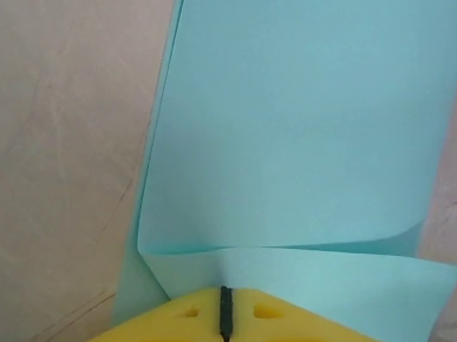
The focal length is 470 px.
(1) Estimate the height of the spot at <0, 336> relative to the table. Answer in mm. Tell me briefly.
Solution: It's 0 mm up.
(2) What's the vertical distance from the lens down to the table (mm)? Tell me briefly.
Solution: The camera is at 68 mm.
